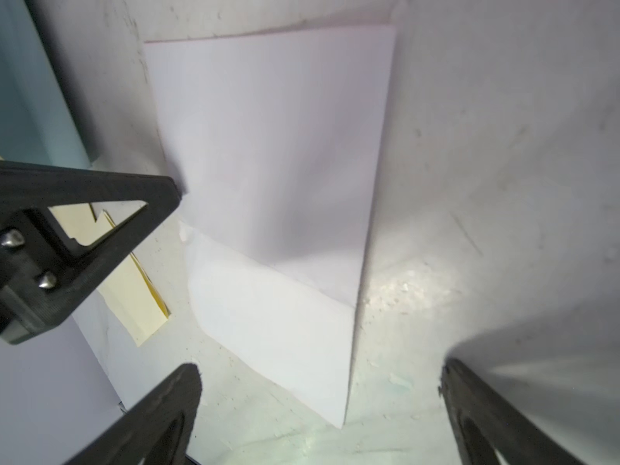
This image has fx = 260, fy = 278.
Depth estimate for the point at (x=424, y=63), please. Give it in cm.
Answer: 6.7 centimeters.
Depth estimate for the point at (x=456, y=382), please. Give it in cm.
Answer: 8.5 centimeters.
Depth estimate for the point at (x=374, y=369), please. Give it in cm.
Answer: 11.7 centimeters.
